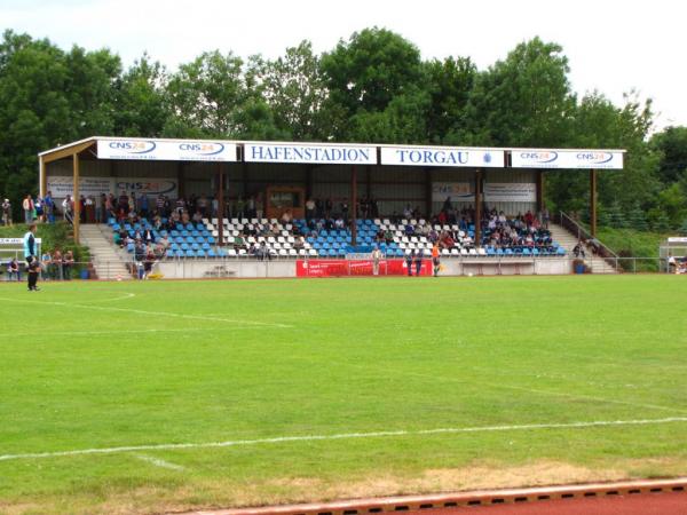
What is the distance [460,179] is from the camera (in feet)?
238

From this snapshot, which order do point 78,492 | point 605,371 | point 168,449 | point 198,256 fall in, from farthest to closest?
point 198,256 → point 605,371 → point 168,449 → point 78,492

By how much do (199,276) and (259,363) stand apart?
3947 centimetres

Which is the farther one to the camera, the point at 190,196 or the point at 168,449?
the point at 190,196

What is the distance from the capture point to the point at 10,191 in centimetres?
7969

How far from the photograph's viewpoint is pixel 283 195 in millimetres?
67188

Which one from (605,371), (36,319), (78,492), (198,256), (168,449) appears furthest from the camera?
(198,256)

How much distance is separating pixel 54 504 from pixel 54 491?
0.33 metres

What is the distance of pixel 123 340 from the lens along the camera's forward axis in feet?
63.3

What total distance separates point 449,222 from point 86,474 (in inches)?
2399

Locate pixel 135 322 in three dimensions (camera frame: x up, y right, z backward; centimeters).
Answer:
(-130, -417, -2352)

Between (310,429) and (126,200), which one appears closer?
(310,429)

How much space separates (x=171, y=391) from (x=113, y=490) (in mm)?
4722

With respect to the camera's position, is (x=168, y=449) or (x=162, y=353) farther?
(x=162, y=353)

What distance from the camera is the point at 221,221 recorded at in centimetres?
5912

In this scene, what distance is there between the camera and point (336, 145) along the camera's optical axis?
6219cm

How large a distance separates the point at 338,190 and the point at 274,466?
61.6 metres

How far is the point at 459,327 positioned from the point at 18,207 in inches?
2471

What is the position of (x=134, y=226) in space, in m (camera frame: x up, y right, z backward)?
(1.60, -10.61, -59.53)

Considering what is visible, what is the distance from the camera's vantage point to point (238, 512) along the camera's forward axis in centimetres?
760

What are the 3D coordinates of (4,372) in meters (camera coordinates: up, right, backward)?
(-1.44, -4.24, -14.62)

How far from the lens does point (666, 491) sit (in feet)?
27.2

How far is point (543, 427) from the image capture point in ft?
34.7
